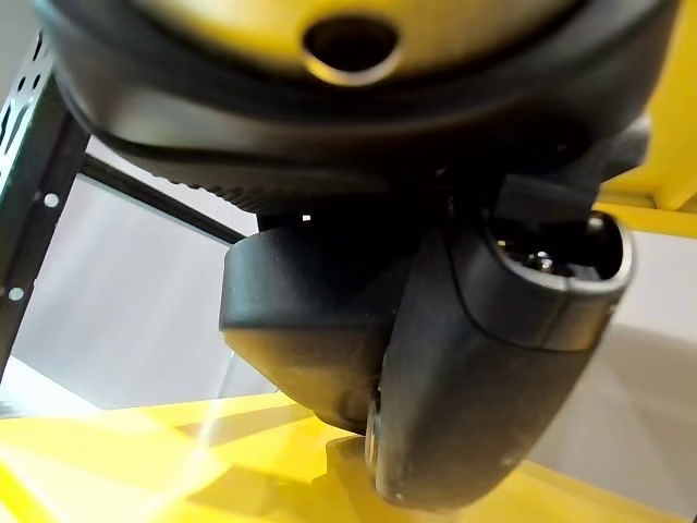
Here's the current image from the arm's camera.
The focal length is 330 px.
Looking at the spot at pixel column 383, row 428 and the spot at pixel column 341, row 22, the one further back is the spot at pixel column 383, row 428.
Subtracting the depth of the spot at pixel column 108, row 45 from that of the spot at pixel column 370, row 324 gives one inch.
The distance from the camera to the spot at pixel column 454, row 264 is two inches.
